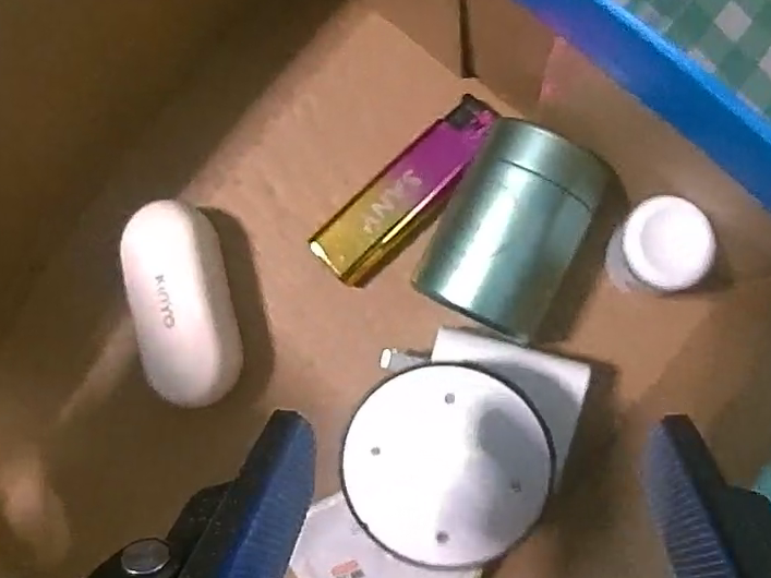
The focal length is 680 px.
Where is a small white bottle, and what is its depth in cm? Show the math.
Location: (661, 249)
Opposite edges: (610, 239), (716, 248)
Size in the image = √((716 − 610)² + (248 − 239)²) = 106 px
Physical size ≈ 3.2 cm
Depth = focal length × physical size / size in the image = 680 × 3.2 / 106 = 20.5 cm
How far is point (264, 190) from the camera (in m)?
0.244
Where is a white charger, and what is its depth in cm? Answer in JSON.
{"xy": [170, 254], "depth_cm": 21.5}
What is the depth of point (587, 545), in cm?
17.1
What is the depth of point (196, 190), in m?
0.244
